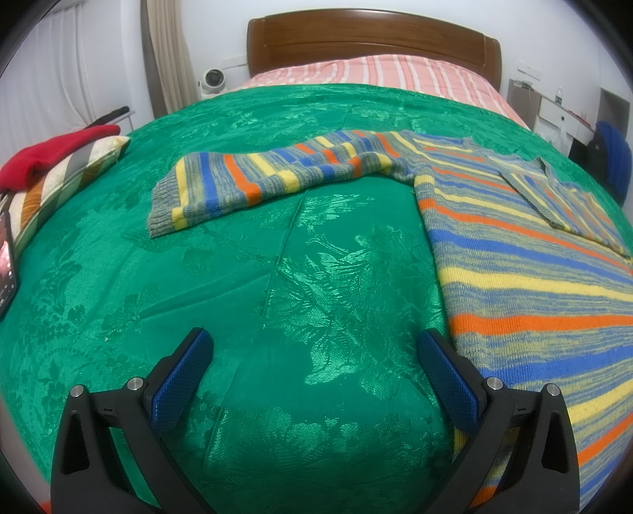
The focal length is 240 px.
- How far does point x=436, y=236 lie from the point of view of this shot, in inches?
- 5 inches.
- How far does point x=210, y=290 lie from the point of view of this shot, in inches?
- 4 inches.
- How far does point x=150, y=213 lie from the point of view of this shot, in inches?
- 6 inches.
